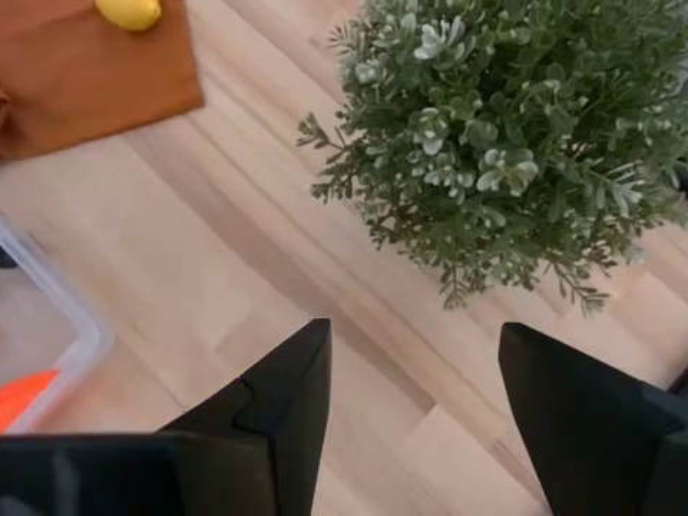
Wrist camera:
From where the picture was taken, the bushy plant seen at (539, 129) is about 6.8 inches away.
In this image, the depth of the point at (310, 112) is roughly 15.1 inches.
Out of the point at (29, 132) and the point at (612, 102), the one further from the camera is the point at (29, 132).
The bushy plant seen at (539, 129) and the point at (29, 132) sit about 16.0 inches from each other.
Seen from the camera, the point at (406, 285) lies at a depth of 14.3 inches.
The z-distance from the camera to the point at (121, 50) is 15.7 inches.
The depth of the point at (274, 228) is 14.8 inches.
